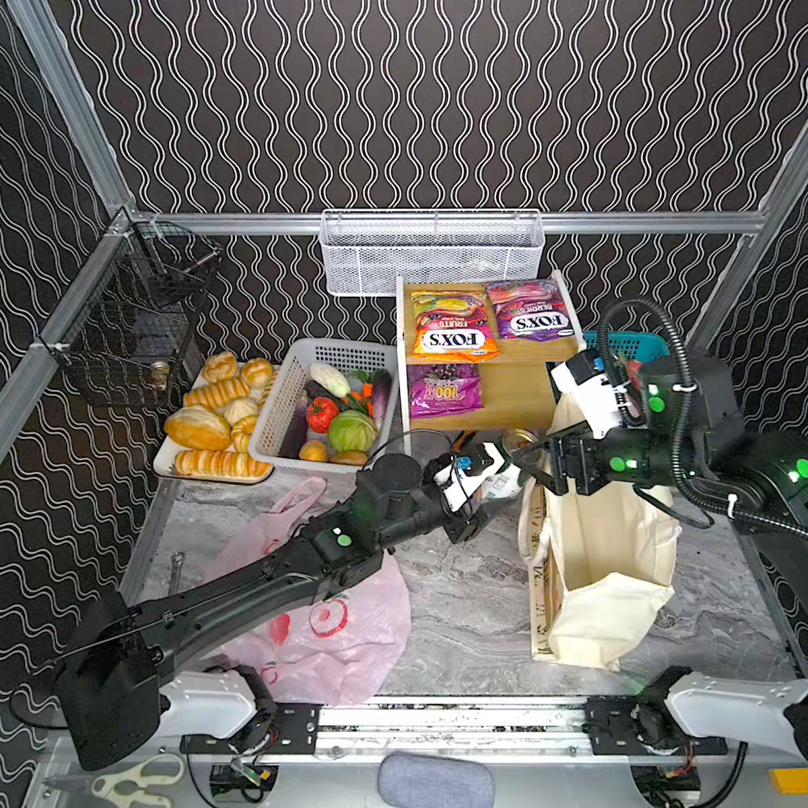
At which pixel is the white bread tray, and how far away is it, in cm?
(165, 462), 105.9 cm
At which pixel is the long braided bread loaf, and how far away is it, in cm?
(190, 462), 102.9 cm
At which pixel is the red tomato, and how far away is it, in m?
(320, 411), 1.072 m
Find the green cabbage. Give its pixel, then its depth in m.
(352, 431), 1.009 m
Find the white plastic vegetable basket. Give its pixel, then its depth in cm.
(328, 405), 107.8 cm
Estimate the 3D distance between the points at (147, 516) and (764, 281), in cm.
131.7
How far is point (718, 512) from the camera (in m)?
0.419
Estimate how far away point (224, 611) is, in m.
0.464
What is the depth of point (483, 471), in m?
0.594
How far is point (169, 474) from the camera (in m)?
1.042
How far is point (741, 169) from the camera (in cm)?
89.6
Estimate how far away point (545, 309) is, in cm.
81.7
